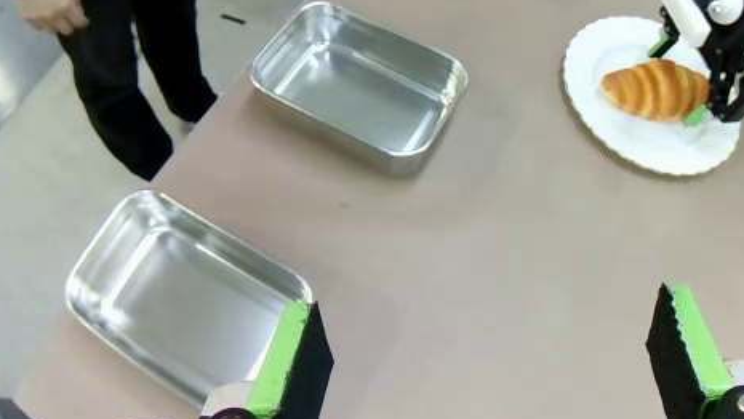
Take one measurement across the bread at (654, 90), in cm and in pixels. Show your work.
Actual size ≈ 6.8 cm
Edges: (654, 59), (654, 120)
Size in pixels = 120 − 59 = 61 px
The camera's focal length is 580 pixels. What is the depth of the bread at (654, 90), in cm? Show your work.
Distance = focal length × actual size / size in pixels = 580 × 6.8 / 61 = 64.7 cm
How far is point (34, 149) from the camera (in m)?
1.44
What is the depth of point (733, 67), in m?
0.52
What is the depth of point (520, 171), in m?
0.56
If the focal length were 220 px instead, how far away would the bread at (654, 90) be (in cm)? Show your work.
Distance = focal length × actual size / size in pixels = 220 × 6.8 / 61 = 24.5 cm
